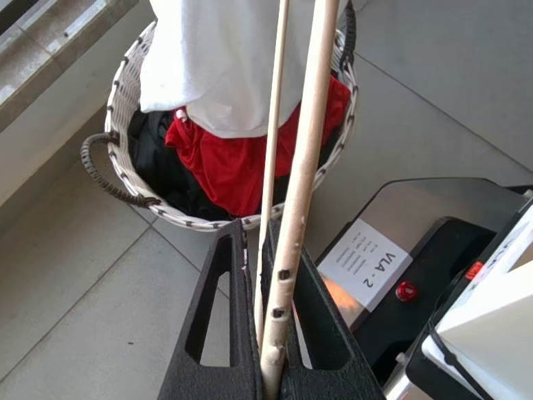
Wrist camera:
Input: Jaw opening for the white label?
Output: Something like 0.10m.
